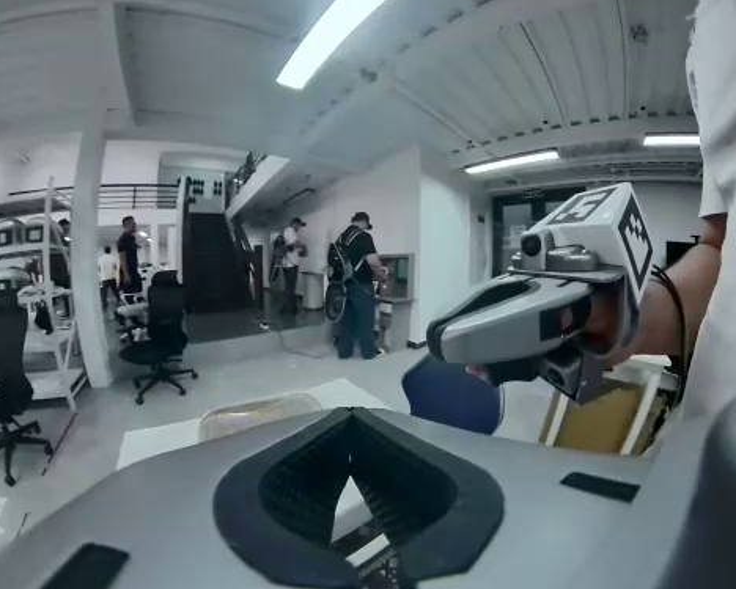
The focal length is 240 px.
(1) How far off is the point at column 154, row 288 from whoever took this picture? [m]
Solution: 1.973 m.
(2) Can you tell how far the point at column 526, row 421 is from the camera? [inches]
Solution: About 63.2 in from the camera.
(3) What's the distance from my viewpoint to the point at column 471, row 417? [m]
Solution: Close to 0.888 m.
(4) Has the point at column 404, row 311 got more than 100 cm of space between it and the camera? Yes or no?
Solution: yes
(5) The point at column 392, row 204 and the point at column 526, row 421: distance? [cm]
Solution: About 311.7 cm apart.
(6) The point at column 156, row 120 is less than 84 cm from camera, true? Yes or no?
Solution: no
